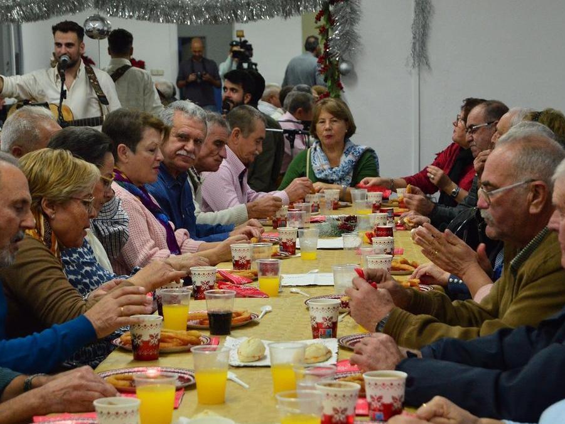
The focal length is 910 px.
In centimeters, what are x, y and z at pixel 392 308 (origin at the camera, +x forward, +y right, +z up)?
(257, 31, -27)

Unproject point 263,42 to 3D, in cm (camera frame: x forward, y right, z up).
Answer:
(1599, -34, 298)

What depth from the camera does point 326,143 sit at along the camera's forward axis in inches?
272

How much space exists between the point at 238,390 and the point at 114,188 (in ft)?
7.02

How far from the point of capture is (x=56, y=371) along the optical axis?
2801 millimetres

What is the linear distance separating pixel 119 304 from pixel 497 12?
6.54 m

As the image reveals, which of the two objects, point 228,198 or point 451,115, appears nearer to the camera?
point 228,198

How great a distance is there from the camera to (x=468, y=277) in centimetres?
343

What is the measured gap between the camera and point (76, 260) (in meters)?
3.22

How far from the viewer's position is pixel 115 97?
22.7ft

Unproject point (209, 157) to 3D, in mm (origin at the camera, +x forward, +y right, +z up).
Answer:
(5521, -439, 327)

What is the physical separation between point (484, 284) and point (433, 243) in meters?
0.25

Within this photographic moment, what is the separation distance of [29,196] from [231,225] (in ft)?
9.58

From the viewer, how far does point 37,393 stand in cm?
201

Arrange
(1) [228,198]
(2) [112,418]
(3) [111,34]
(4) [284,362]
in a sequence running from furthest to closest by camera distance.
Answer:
(3) [111,34] > (1) [228,198] > (4) [284,362] > (2) [112,418]

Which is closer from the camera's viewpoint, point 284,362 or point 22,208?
point 284,362

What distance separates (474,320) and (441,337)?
524mm

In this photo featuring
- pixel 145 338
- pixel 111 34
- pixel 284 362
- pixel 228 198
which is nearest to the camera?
pixel 284 362

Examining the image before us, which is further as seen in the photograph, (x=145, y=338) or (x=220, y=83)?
(x=220, y=83)

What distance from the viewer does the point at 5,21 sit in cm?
602

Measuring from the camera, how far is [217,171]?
19.3 feet

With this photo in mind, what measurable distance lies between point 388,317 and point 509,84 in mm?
6182

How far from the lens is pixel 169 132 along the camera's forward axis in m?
4.83
